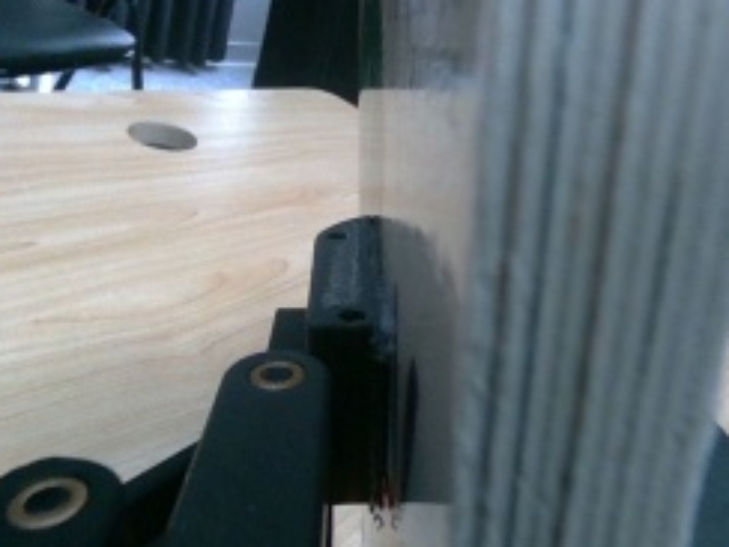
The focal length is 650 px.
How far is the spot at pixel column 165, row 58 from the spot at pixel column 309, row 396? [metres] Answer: 2.523 m
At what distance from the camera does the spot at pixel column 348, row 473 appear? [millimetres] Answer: 90 mm
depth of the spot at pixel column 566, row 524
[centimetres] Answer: 4.6 cm
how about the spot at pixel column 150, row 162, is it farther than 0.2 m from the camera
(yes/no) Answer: yes
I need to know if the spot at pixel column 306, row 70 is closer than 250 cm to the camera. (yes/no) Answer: yes
